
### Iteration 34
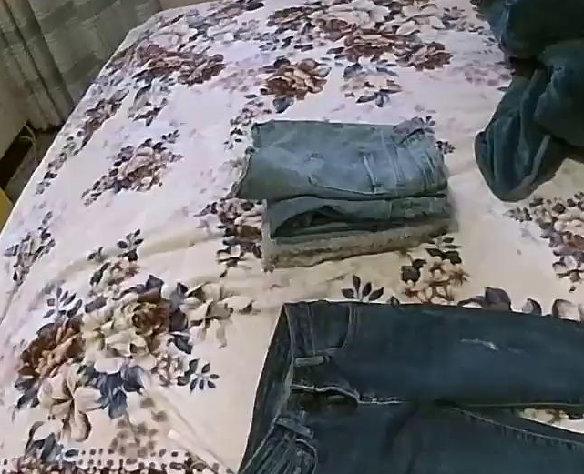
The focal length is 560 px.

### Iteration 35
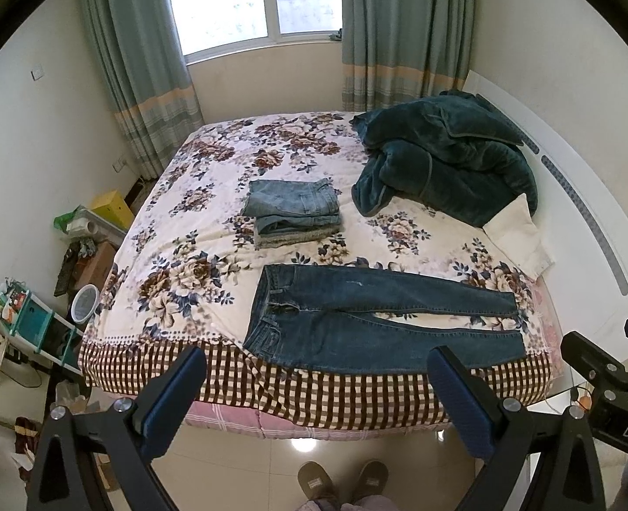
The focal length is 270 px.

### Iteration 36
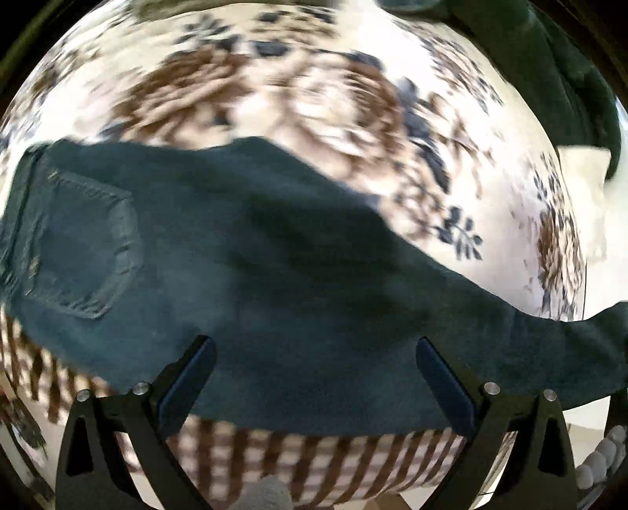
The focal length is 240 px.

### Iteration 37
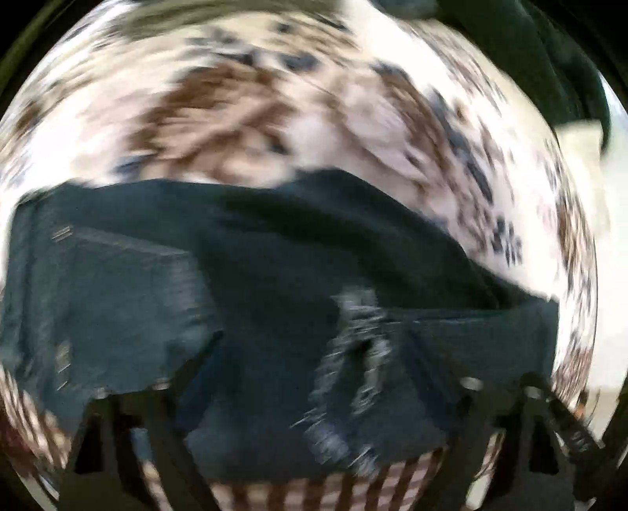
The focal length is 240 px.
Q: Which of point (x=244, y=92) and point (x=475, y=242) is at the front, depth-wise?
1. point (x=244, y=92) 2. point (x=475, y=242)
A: 1
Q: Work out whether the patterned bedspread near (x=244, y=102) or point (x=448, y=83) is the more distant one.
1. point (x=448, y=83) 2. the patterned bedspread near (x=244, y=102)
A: 1
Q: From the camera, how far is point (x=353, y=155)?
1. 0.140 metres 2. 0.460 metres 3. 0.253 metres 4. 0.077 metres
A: 1
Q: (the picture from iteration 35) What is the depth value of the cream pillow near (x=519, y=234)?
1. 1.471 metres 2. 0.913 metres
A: 2
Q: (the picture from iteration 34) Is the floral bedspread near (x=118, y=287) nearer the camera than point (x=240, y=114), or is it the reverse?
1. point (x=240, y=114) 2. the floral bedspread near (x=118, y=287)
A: 2
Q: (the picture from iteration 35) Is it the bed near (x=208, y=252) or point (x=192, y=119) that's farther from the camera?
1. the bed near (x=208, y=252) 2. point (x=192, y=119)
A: 2
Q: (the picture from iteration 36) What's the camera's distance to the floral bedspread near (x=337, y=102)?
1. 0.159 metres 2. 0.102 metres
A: 1
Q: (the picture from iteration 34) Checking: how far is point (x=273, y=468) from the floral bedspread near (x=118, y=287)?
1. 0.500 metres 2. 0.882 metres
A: 1
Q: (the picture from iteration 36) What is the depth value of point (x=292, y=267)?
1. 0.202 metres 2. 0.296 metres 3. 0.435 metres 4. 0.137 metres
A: 4
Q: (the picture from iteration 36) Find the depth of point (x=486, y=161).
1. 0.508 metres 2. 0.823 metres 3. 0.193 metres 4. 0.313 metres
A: 3
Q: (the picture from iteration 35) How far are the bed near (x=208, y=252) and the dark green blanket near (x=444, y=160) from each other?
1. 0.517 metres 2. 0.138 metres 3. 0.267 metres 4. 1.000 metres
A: 4
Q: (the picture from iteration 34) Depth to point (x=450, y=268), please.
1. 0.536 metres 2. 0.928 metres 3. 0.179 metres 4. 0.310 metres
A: 2
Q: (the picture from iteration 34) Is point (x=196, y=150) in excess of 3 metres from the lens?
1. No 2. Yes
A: 1
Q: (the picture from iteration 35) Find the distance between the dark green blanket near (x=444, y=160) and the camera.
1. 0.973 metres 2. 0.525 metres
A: 1
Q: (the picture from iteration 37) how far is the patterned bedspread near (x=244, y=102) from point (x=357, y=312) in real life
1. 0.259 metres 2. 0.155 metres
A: 2
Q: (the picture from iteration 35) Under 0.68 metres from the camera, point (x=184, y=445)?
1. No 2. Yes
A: 1
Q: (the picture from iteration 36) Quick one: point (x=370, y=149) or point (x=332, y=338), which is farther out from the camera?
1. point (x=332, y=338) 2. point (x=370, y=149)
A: 2
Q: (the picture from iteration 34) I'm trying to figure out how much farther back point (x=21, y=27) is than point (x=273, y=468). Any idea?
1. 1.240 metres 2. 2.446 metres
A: 1
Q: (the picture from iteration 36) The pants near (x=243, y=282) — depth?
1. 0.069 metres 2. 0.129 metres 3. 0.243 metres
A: 2
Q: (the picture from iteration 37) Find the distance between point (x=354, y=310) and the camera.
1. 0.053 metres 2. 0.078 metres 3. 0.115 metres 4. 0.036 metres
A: 3
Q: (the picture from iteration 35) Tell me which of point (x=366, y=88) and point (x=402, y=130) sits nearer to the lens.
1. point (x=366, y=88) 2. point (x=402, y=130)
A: 2
